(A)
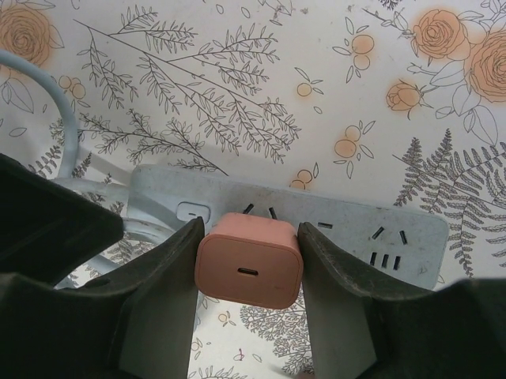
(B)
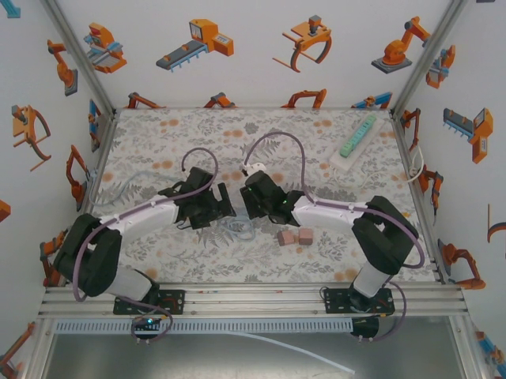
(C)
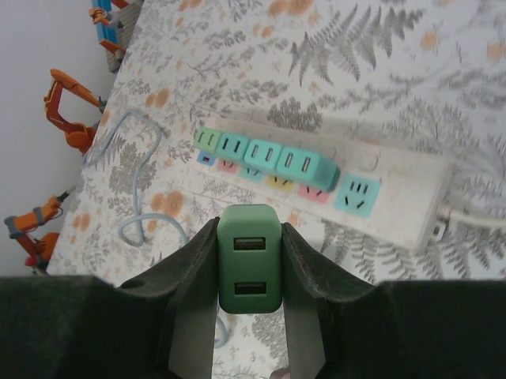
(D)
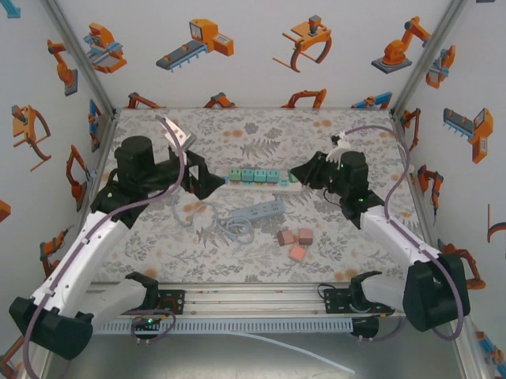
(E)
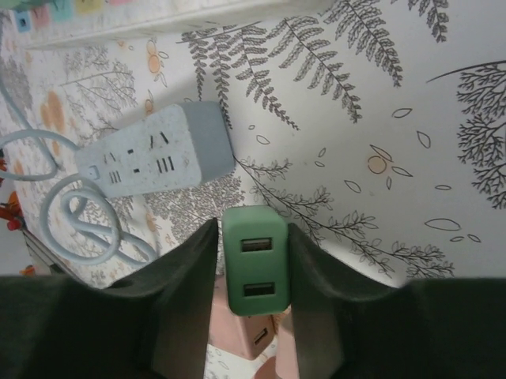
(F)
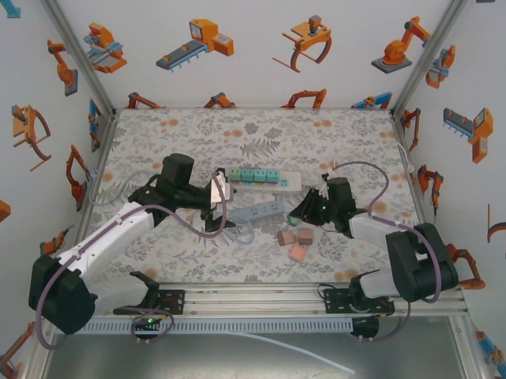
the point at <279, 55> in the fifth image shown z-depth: 5.4 inches.
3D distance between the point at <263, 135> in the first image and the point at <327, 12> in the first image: 3.2 inches.
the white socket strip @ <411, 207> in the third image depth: 9.7 inches.
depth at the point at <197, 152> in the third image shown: 18.6 inches.
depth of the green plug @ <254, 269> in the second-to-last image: 4.8 inches.
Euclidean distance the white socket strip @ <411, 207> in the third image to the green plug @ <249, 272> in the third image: 7.0 inches.
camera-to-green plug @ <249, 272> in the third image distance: 4.8 inches.
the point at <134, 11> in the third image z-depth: 31.4 inches.
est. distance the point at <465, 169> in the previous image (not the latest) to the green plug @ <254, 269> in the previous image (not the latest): 3.3 inches.
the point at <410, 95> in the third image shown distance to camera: 11.7 inches.
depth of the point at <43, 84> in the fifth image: 13.7 inches.
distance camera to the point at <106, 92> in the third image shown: 31.1 inches.
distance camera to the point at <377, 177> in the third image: 10.6 inches.
